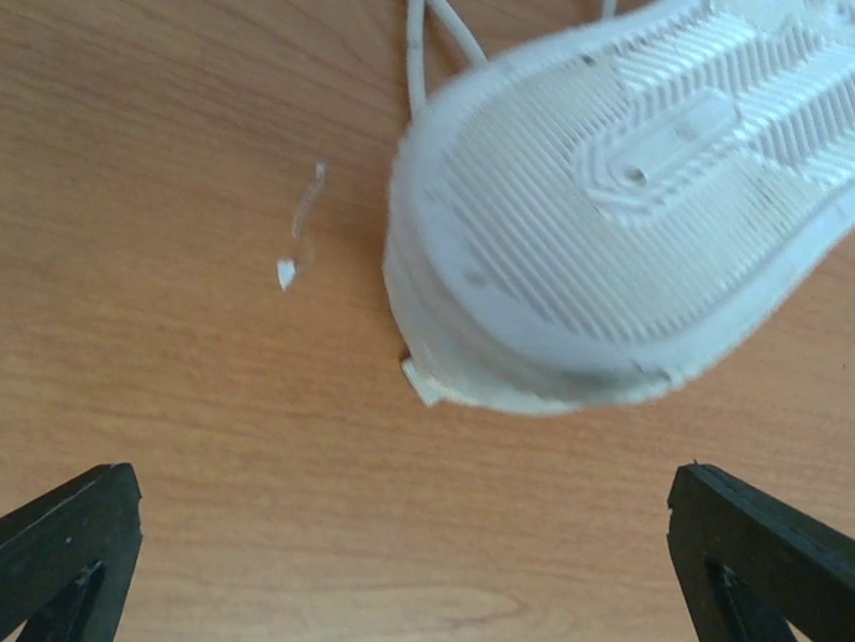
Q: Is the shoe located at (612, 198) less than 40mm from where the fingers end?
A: nope
